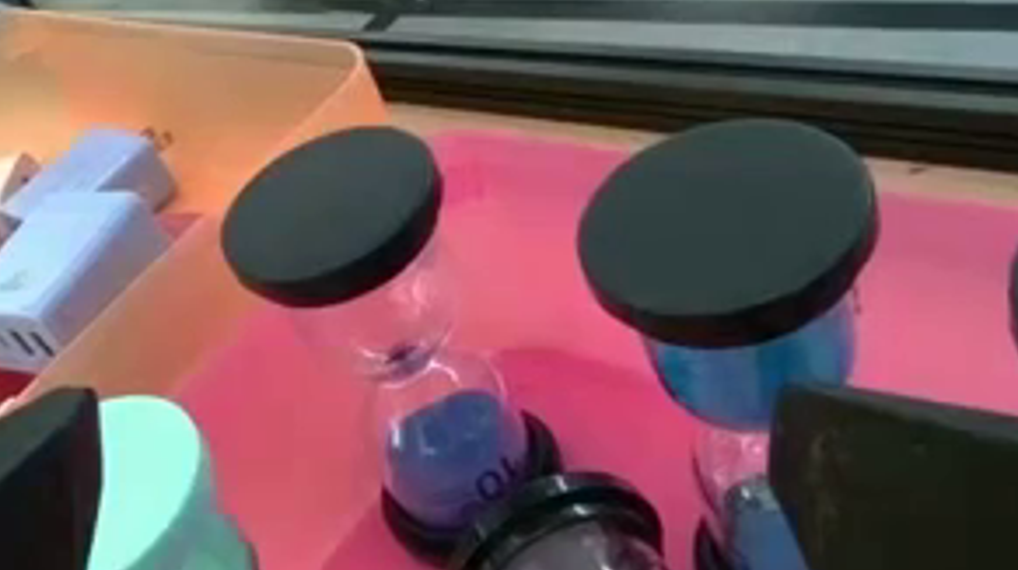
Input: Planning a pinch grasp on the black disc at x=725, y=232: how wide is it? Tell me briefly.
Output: Somewhere near 0.045 m.
